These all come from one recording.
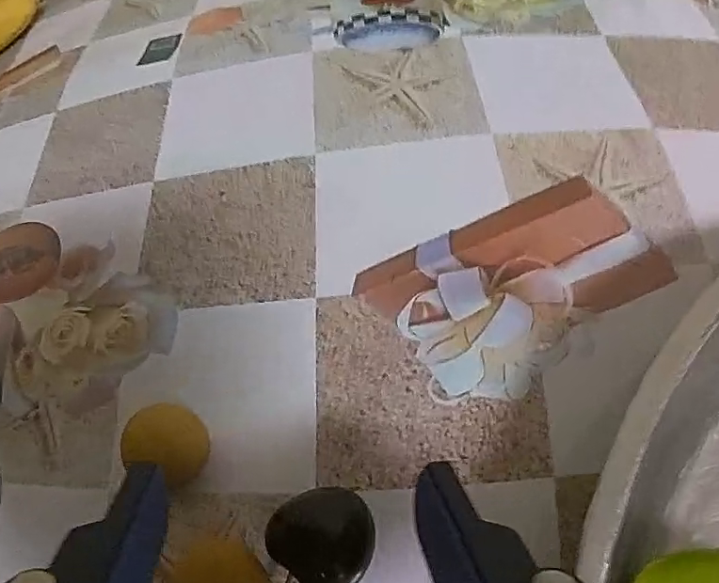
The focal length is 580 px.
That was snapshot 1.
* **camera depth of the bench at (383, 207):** 19.8 centimeters
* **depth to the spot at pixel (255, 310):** 18.5 centimeters
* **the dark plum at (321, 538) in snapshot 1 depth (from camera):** 13.0 centimeters
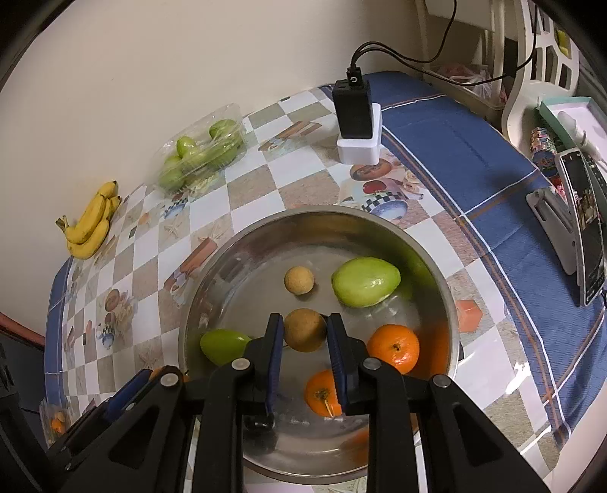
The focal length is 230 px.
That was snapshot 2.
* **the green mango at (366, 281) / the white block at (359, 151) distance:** 16.5 centimeters
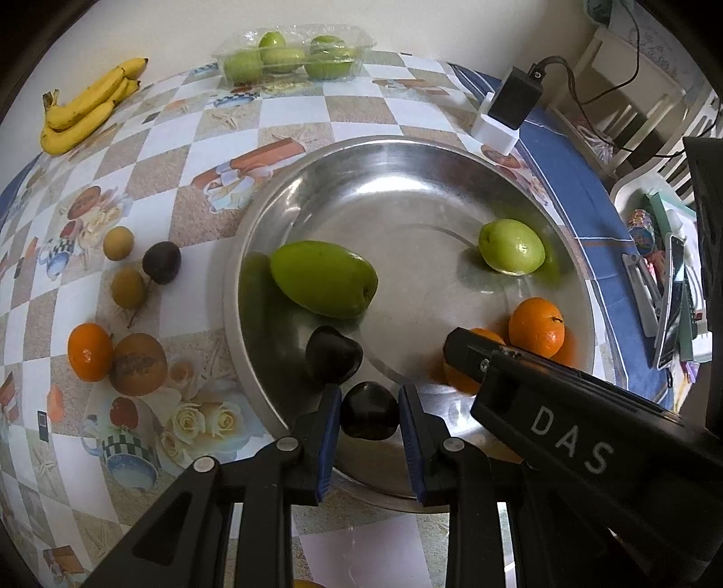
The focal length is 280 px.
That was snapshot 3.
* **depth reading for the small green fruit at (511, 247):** 15.8 centimeters
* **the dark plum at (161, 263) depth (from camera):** 13.3 centimeters
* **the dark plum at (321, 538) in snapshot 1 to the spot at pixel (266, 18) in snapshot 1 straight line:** 24.3 centimeters
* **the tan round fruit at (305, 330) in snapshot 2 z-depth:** 12.6 centimeters
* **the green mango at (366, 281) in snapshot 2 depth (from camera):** 16.8 centimeters
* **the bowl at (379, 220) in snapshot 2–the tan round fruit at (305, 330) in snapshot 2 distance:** 11.4 centimeters
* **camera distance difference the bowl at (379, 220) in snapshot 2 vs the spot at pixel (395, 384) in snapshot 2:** 12.2 centimeters
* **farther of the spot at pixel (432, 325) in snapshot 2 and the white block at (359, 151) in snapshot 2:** the white block at (359, 151) in snapshot 2
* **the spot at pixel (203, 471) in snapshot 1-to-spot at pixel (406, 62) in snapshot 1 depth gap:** 7.2 centimeters
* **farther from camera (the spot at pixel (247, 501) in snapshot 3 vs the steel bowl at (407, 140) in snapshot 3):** the steel bowl at (407, 140) in snapshot 3
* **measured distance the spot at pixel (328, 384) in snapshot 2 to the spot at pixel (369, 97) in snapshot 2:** 26.8 centimeters
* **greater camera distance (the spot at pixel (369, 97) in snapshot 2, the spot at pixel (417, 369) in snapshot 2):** the spot at pixel (369, 97) in snapshot 2
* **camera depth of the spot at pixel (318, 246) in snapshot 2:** 22.4 centimeters
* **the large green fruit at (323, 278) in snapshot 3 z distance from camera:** 13.2 centimeters
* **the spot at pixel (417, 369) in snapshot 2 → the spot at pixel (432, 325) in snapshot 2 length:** 3.7 centimeters
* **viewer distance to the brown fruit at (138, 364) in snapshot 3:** 12.8 centimeters
